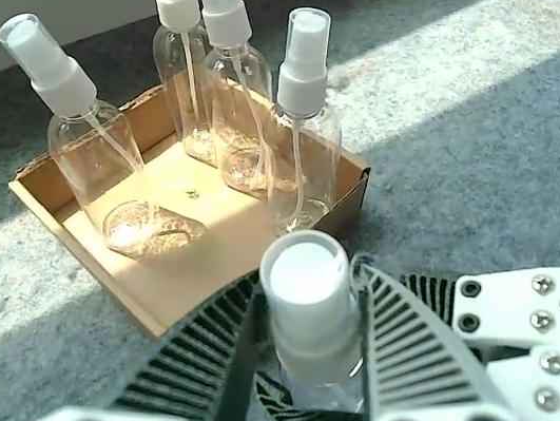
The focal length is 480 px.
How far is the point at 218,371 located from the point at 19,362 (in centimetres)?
21.7

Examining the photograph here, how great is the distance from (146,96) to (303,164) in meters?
0.143

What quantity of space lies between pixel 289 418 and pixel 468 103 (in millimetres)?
304

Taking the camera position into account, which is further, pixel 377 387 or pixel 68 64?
pixel 68 64

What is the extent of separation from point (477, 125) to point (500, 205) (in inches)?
2.96

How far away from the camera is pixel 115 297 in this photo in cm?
24.8

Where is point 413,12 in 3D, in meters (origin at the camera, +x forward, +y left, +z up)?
(0.443, -0.125, 0.185)

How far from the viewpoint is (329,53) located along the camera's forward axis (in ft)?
1.346

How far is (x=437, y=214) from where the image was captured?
30.8 cm

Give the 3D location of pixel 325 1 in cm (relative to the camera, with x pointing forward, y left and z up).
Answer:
(45.6, -4.4, 20.0)

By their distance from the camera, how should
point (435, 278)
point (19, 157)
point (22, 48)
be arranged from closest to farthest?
point (435, 278), point (22, 48), point (19, 157)

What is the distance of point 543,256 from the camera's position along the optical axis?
11.36 inches

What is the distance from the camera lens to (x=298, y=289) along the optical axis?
11.5cm

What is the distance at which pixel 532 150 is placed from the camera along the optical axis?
33.9cm

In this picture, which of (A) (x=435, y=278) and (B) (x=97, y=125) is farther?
(B) (x=97, y=125)

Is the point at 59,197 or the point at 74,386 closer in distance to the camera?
the point at 74,386

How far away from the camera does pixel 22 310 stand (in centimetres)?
28.0

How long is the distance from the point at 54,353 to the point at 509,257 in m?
0.269

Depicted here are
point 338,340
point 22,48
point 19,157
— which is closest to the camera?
point 338,340

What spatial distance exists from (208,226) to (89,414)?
232 mm

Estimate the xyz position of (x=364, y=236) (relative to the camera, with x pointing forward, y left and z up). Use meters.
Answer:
(0.300, -0.054, -0.017)

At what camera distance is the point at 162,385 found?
0.090 m

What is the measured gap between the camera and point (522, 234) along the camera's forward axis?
0.977ft
